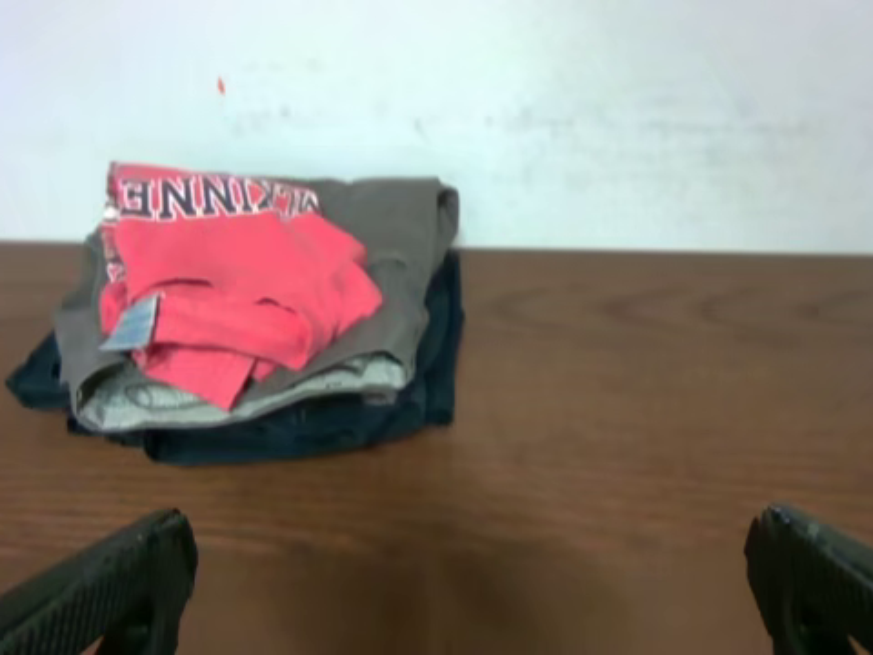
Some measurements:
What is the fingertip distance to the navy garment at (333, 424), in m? 0.311
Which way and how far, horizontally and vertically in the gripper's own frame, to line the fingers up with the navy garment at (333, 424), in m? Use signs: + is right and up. [-0.092, -0.157]
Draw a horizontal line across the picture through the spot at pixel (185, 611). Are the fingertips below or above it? above
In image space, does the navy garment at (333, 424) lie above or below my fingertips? above
